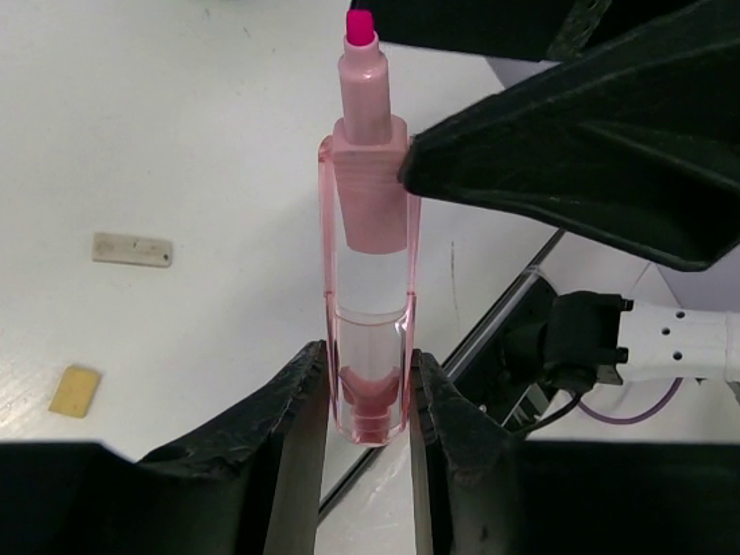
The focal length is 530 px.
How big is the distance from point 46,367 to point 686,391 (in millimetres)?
777

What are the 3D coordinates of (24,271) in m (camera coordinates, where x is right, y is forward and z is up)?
(-0.246, 0.384, 0.004)

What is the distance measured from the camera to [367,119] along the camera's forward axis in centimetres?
12.7

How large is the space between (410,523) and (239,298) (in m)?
0.260

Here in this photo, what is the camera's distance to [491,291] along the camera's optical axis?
59.3cm

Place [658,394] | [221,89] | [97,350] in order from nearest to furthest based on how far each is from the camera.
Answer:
[97,350]
[221,89]
[658,394]

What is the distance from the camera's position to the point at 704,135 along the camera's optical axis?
0.345 ft

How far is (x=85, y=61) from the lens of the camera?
17.12 inches

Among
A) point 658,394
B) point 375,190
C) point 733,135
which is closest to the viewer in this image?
point 733,135

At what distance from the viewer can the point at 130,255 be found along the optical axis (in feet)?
1.359

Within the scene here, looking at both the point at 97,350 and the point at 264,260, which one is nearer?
the point at 97,350

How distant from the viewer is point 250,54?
1.662 feet

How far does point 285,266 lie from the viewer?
48.0 cm

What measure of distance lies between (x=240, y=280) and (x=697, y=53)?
1.331 ft

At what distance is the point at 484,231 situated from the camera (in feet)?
1.989

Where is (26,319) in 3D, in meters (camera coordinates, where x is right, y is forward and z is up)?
(-0.242, 0.378, -0.030)

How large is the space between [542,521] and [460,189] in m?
0.087

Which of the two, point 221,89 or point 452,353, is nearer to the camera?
point 221,89

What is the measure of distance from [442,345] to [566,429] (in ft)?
0.652

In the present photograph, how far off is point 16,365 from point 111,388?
0.202 feet

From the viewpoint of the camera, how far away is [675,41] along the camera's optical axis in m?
0.092

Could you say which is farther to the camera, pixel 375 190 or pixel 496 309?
pixel 496 309

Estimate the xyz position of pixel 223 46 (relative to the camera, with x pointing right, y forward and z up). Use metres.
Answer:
(-0.134, 0.496, 0.211)
